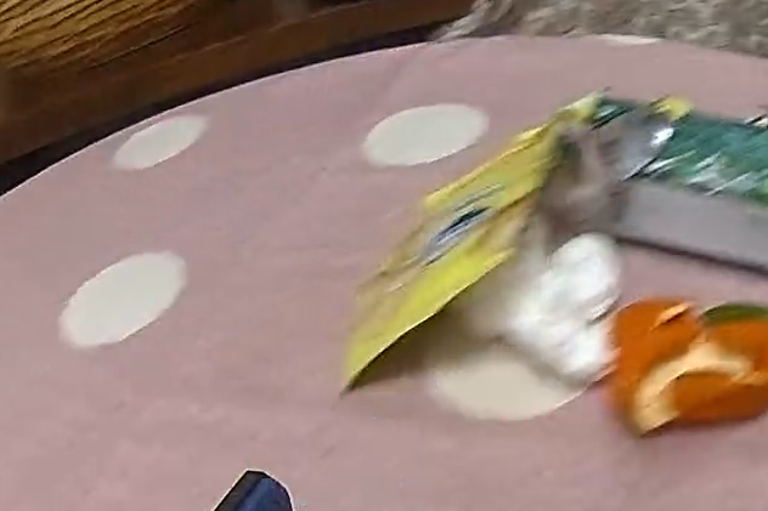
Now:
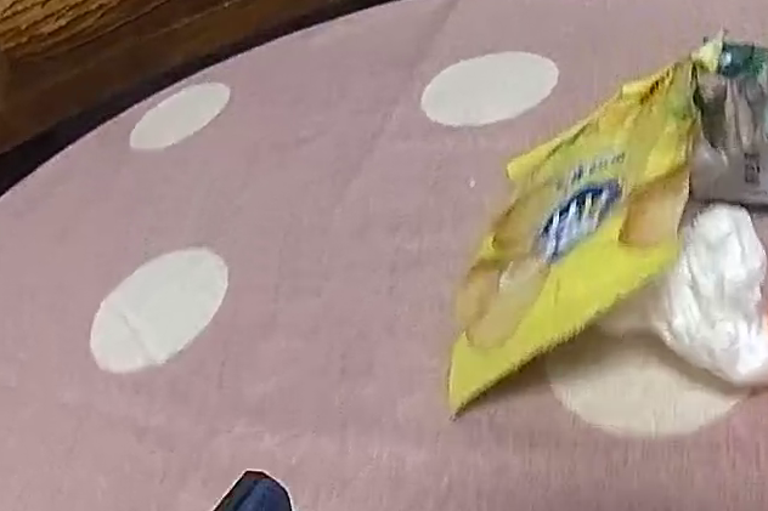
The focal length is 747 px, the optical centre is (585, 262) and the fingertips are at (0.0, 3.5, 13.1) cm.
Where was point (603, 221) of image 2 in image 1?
[466, 237]
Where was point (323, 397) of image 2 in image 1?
[243, 375]
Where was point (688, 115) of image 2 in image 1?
[549, 154]
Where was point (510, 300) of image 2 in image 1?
[391, 302]
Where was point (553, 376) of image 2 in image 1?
[429, 367]
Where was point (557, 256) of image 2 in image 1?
[427, 266]
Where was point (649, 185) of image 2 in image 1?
[505, 209]
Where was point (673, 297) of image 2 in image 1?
[520, 303]
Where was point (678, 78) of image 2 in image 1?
[556, 125]
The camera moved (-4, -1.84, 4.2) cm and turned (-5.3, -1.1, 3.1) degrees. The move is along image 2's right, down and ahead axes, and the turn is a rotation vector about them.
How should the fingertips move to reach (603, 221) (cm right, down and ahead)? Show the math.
In image 1: (466, 237)
Lens distortion: small
Corrected for the turn = (466, 237) rotated by (5.3, 1.1, -3.1) degrees = (477, 174)
Parallax in x = 477 − 603 = -126 px
Pixels from centre = 477 − 585 = -108 px
Depth = (focal length × move right − pixels from centre × move ahead) / parallax = (747 × (-4) − (-108) × 4.2) / (-126) = (-2988 − (-453.6)) / (-126) = -2534.4 / (-126) = 20.1 cm
Right of the camera = (x − centre x) × depth / focal length = (603 − 585) × 20.1 / 747 = 0.5 cm
Down from the camera = (y − centre y) × depth / focal length = (221 − 262) × 20.1 / 747 = -1.1 cm
Offset = (right, down, depth) − fingertips = (0.5, -1.1, 20.1) − (0.0, 3.5, 13.1) = (0.5, -4.6, 7.0) cm
Would closing now pinch that exact spot? no
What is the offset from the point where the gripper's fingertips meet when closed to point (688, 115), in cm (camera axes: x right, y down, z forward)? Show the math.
In image 1: (549, 154)
Lens distortion: small
Corrected for the turn = (549, 154) rotated by (5.3, 1.1, -3.1) degrees = (555, 84)
Parallax in x = 555 − 688 = -133 px
Pixels from centre = 555 − 585 = -30 px
Depth = (focal length × move right − pixels from centre × move ahead) / parallax = (747 × (-4) − (-30) × 4.2) / (-133) = (-2988 − (-126)) / (-133) = -2862 / (-133) = 21.5 cm
Right of the camera = (x − centre x) × depth / focal length = (688 − 585) × 21.5 / 747 = 3.0 cm
Down from the camera = (y − centre y) × depth / focal length = (115 − 262) × 21.5 / 747 = -4.2 cm
Offset = (right, down, depth) − fingertips = (3.0, -4.2, 21.5) − (0.0, 3.5, 13.1) = (3.0, -7.7, 8.4) cm
Would closing now pinch that exact spot? no
